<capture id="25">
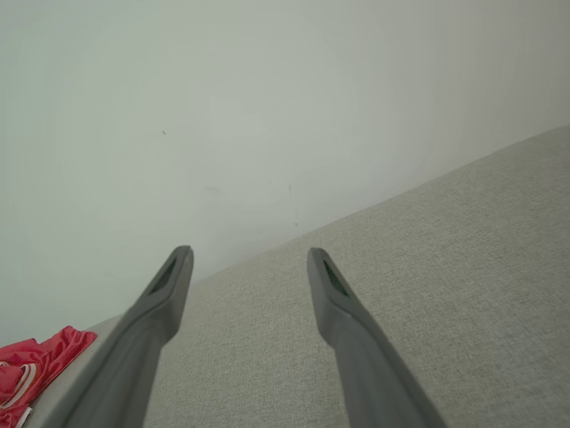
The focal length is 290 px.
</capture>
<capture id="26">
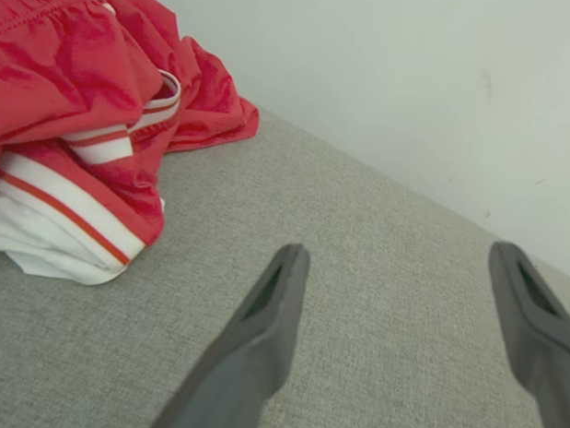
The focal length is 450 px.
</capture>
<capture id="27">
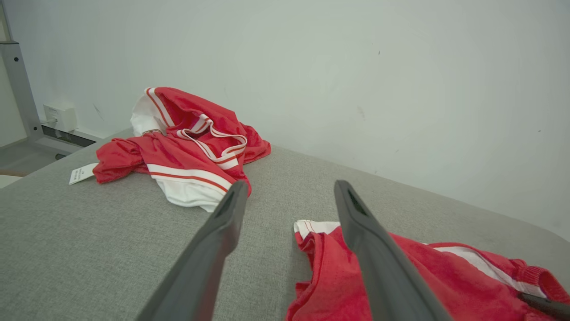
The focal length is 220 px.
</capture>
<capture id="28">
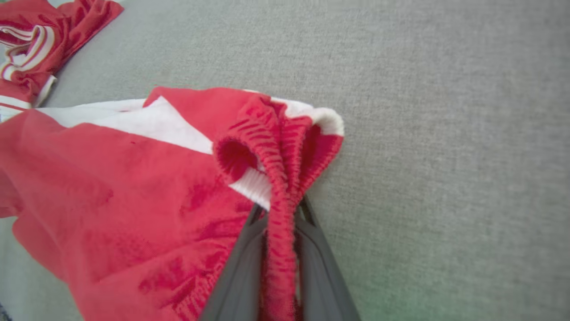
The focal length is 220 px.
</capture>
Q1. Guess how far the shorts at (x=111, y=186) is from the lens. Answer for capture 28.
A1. approximately 137 mm

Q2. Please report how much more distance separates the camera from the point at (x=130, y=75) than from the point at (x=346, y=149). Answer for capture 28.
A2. approximately 113 mm

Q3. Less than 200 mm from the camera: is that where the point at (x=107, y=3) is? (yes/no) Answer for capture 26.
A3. no

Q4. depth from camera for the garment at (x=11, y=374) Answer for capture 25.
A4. approximately 372 mm

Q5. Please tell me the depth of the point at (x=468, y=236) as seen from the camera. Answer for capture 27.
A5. approximately 334 mm

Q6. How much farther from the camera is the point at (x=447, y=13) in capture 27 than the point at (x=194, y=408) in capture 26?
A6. 470 mm

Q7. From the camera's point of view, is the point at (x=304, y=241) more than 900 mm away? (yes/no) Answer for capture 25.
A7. no

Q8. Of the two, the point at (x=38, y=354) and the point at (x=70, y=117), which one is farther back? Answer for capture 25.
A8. the point at (x=70, y=117)

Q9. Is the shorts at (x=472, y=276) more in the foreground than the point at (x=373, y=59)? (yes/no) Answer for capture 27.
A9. yes

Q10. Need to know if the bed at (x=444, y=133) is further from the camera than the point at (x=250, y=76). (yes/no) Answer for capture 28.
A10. no

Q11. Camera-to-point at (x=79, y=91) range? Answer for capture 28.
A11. approximately 250 mm

